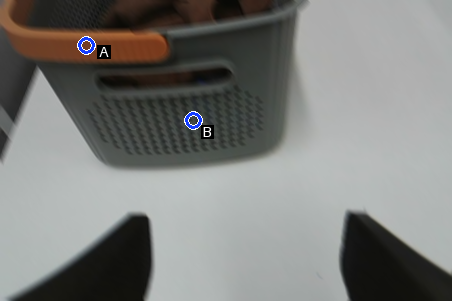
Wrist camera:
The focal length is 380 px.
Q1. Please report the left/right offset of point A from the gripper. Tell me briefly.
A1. I'd say 12.1cm to the left.

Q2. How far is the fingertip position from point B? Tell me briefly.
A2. 27.0cm from the fingertips.

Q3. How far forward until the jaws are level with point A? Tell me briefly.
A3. 20.5cm in the pointing direction.

